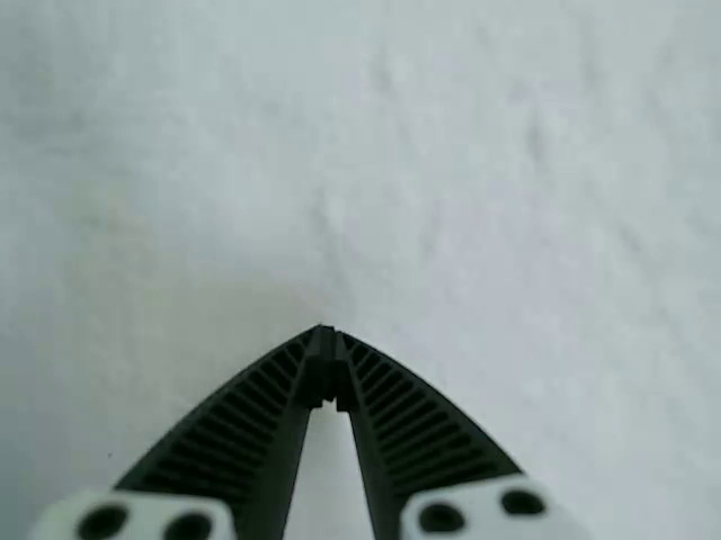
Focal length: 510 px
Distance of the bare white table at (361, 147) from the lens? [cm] approximately 13.5 centimetres
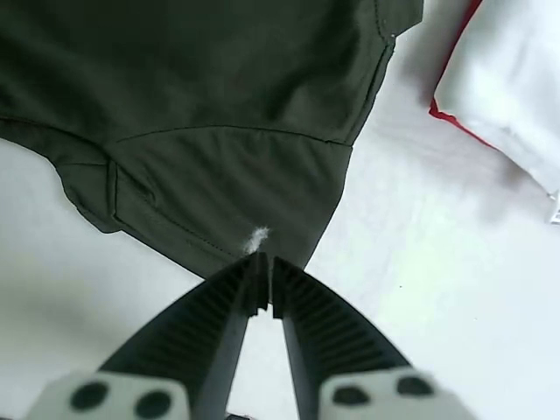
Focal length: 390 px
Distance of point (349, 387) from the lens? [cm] approximately 7.6 centimetres
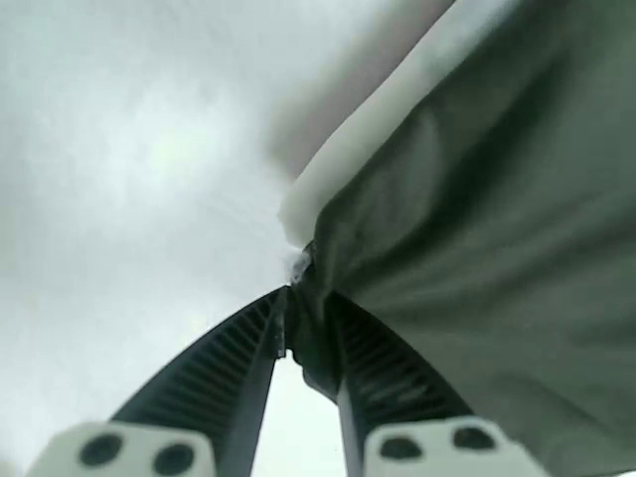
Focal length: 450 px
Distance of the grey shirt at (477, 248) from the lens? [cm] approximately 17.5 centimetres
